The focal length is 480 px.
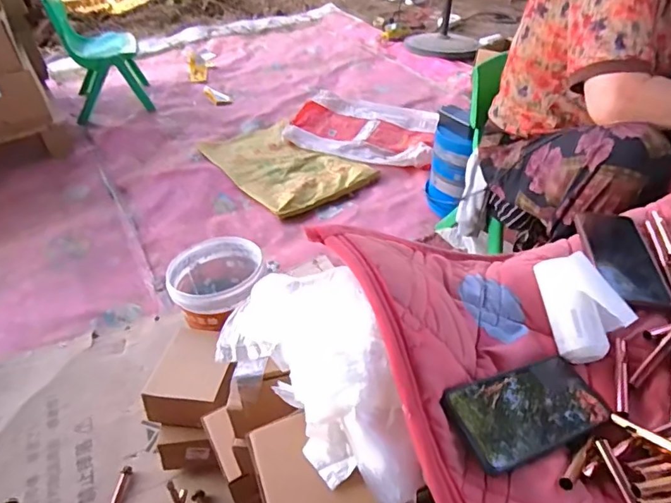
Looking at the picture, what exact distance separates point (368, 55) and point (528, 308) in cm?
230.6

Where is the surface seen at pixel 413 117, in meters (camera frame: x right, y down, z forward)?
(0.319, -0.543, 1.956)

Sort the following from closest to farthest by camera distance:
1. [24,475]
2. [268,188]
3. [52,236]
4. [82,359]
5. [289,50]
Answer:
[24,475] < [82,359] < [52,236] < [268,188] < [289,50]

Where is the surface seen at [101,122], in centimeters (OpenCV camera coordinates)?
(-90.6, -50.1, 189.1)

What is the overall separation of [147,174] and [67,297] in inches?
21.82

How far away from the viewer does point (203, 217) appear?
1488mm

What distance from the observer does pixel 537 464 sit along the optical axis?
389 mm

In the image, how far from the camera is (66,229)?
1.407 metres

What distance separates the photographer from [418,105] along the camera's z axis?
2.133 m

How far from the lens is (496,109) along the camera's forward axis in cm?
106.0

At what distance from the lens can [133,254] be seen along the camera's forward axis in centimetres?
134.1

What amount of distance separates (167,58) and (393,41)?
1.202 m

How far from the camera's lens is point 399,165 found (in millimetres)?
1726

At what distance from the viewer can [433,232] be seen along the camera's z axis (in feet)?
4.645

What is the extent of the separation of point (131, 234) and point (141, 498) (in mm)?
764

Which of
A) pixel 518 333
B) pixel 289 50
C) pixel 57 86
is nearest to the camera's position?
pixel 518 333

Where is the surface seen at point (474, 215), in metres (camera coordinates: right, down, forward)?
(0.336, -0.086, 1.160)

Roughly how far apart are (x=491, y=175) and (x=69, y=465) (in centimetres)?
102.8

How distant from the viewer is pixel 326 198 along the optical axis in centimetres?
158.2

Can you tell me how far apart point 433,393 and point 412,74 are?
2.182 m

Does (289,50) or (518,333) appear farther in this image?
(289,50)

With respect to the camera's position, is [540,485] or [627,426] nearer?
[540,485]

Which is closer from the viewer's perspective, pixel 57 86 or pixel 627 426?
pixel 627 426
